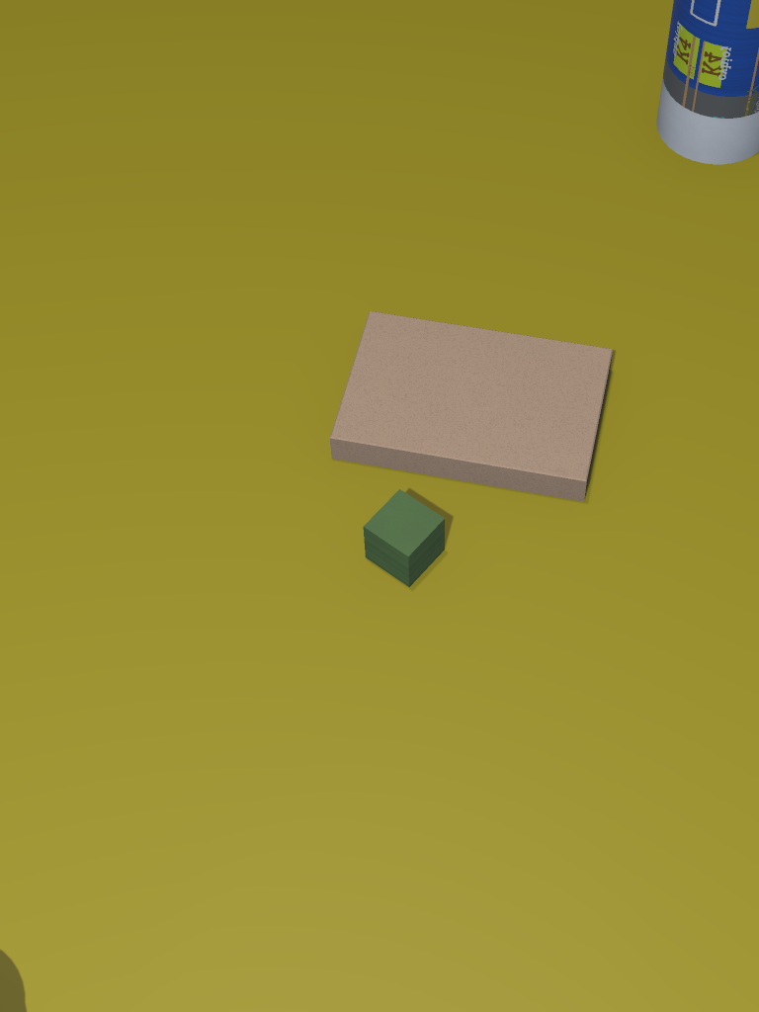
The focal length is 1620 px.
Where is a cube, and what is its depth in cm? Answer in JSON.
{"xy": [404, 538], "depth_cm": 87.8}
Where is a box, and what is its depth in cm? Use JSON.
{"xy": [473, 405], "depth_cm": 94.0}
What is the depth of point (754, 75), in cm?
101.4
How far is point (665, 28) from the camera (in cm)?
115.2
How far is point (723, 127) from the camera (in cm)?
104.8
